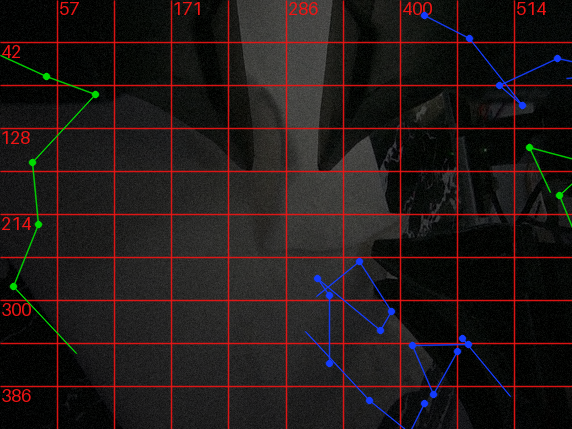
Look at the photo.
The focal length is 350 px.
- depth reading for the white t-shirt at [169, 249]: 5.7 in
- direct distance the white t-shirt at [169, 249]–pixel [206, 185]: 1.3 in
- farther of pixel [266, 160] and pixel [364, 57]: Pixel [266, 160]
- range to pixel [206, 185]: 6.1 in
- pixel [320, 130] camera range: 5.4 in
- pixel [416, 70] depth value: 1.8 in
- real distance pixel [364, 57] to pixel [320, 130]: 2.8 in
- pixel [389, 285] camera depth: 9.5 in
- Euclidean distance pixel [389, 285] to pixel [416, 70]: 8.5 in
